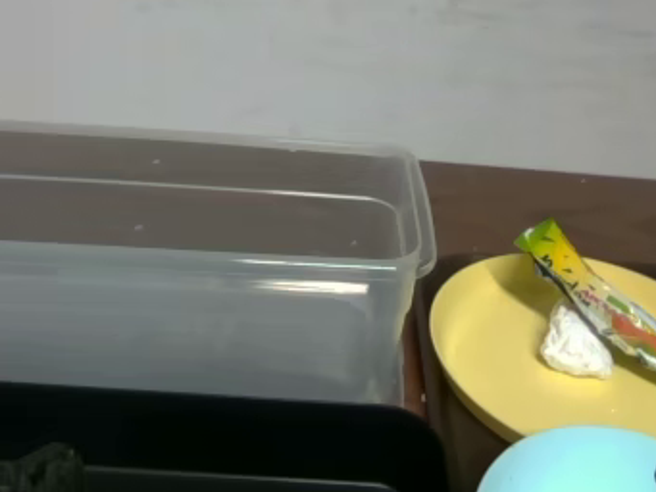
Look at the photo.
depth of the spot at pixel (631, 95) 0.561 meters
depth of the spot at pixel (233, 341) 0.308 meters
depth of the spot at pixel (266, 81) 0.579 meters
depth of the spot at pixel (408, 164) 0.344 meters
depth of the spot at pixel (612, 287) 0.370 meters
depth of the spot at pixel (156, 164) 0.392 meters
